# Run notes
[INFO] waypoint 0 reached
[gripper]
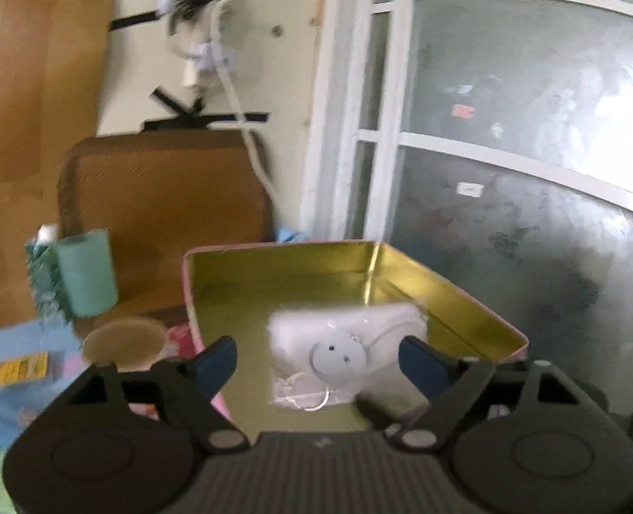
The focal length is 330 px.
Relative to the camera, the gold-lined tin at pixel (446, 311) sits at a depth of 38.3 cm.
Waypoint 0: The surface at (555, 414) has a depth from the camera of 5.5 cm.
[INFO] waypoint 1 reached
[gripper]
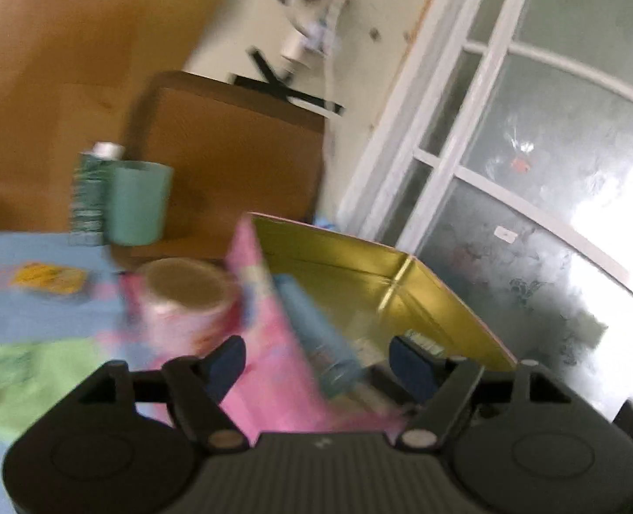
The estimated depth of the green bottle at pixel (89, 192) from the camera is 31.6 cm.
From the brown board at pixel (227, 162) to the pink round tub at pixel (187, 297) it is 27.9 cm.
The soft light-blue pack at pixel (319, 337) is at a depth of 27.8 cm.
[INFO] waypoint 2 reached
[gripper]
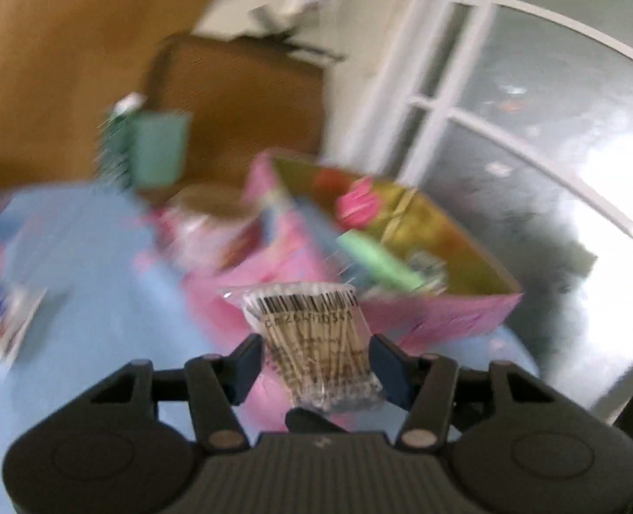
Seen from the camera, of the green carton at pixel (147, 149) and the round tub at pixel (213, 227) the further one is the green carton.
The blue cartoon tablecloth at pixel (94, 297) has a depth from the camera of 21.9 cm.
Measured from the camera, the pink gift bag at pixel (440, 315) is 28.1 cm away.
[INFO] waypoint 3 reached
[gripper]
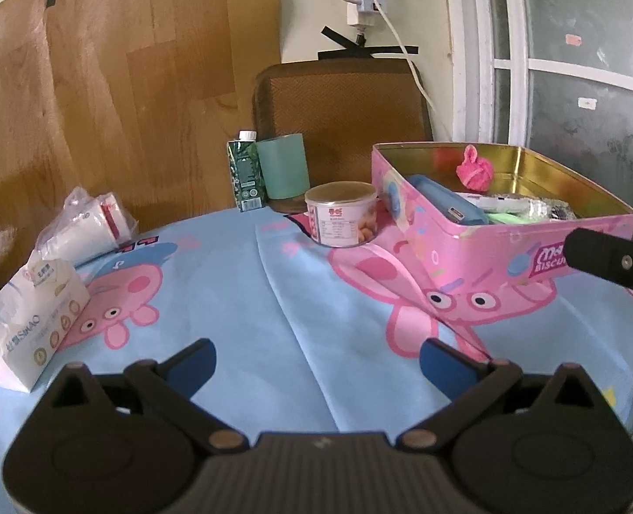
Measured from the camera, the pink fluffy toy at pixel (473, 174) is 45.0 cm away.
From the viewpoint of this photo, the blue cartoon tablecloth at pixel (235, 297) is 29.9 cm away.
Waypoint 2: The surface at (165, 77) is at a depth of 38.1 cm.
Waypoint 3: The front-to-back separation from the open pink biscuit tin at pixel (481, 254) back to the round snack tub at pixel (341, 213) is 9.3 cm.
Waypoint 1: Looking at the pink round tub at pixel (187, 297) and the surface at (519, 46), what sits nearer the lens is the pink round tub at pixel (187, 297).
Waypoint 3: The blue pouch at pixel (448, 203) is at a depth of 33.0 cm.
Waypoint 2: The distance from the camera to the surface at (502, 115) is 46.2 cm.
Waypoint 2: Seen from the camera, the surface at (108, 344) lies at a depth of 19.1 cm.
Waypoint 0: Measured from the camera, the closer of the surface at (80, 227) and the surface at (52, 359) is the surface at (52, 359).
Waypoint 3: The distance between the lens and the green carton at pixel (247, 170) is 49.6 cm.
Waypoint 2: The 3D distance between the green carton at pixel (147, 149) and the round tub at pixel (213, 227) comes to 20.7 cm.
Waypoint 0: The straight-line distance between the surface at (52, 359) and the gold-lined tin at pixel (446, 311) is 47.4 cm.
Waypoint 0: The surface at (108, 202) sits 38.7 cm from the camera.
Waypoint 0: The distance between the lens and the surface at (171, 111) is 42.6 cm.
